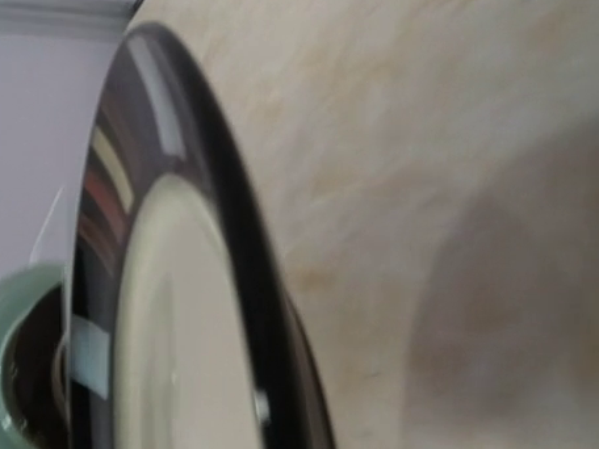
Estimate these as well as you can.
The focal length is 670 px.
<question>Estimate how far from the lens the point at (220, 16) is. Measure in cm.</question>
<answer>The range from the camera to the point at (220, 16) is 51.7 centimeters.</answer>
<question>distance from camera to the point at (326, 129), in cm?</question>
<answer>The range from the camera to the point at (326, 129) is 36.4 centimeters.</answer>
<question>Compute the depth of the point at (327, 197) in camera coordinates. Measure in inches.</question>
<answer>The range from the camera to the point at (327, 197) is 14.3 inches.</answer>
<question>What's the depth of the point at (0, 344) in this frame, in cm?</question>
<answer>The z-distance from the camera to the point at (0, 344) is 48.0 centimeters.</answer>
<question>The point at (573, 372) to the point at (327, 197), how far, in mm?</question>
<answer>The Euclidean distance from the point at (573, 372) to the point at (327, 197) measures 180 millimeters.</answer>
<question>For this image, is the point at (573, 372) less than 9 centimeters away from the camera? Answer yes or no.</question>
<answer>no</answer>
